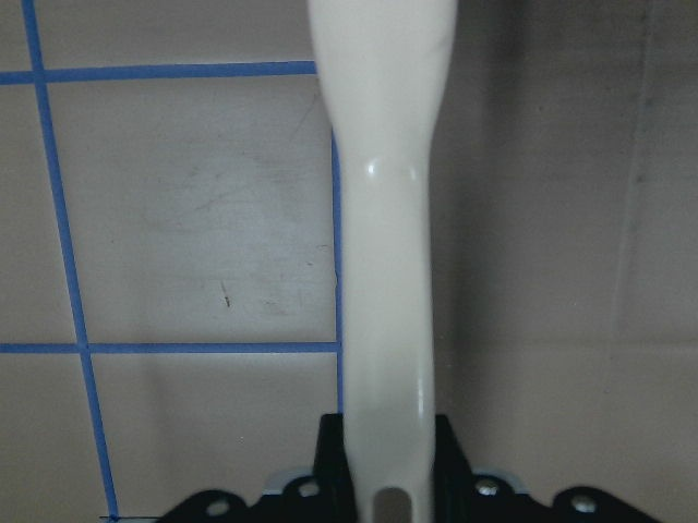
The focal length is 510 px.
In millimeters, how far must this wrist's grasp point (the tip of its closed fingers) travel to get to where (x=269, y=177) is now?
302

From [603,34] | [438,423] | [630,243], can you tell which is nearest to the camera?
[438,423]

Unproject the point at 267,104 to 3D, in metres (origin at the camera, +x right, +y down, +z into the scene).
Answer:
(-0.067, -0.128, 0.405)

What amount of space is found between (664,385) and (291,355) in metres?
0.337

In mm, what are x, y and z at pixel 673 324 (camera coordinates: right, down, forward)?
(279, 52, 437)

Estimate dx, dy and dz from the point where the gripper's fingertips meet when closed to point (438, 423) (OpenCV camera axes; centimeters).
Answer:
(1.3, -1.0, -1.1)

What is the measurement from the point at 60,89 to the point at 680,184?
1.663 feet

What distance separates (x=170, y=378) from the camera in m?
0.472

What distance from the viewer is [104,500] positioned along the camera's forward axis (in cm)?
51.0

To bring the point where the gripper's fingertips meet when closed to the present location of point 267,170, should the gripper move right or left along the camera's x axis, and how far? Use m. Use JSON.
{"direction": "left", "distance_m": 0.082}

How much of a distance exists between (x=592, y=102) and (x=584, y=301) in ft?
0.537

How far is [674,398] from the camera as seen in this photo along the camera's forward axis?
0.456 metres

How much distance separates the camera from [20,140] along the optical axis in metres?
0.420

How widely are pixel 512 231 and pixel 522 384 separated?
14.2cm

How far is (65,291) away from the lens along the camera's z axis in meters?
0.453

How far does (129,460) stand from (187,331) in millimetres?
153

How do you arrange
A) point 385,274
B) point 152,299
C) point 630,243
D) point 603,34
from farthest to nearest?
point 152,299 → point 630,243 → point 603,34 → point 385,274

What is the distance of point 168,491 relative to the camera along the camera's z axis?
0.504 meters

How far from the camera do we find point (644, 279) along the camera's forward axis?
428mm

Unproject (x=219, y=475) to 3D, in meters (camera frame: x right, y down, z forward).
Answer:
(-0.130, 0.209, 0.497)

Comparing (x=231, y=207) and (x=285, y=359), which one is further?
(x=285, y=359)

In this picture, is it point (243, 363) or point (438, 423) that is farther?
point (243, 363)

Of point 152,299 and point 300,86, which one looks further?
point 152,299

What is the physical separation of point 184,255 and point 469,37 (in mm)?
293

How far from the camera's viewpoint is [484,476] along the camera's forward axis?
116 mm

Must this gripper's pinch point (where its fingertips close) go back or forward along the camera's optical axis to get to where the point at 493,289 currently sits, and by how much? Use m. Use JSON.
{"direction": "forward", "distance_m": 0.277}

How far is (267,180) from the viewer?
0.421 meters
